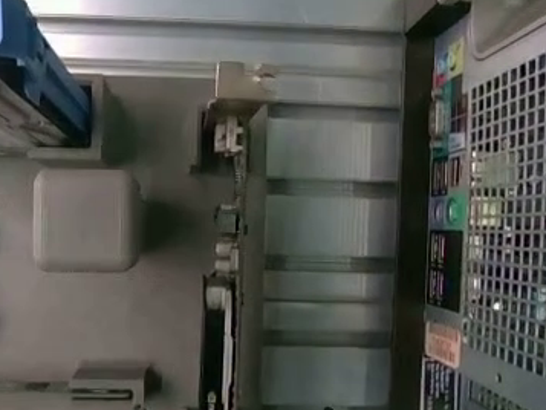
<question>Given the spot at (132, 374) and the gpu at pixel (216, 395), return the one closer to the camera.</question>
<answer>the gpu at pixel (216, 395)</answer>
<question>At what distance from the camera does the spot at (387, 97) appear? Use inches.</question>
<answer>approximately 13.0 inches</answer>
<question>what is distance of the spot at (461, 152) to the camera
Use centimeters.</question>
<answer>approximately 28.1 centimeters</answer>
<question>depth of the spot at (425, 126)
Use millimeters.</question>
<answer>approximately 313 millimeters</answer>
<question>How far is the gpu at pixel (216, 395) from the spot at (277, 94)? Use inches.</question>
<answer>approximately 6.4 inches</answer>
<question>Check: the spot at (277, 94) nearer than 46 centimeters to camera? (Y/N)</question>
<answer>Y</answer>
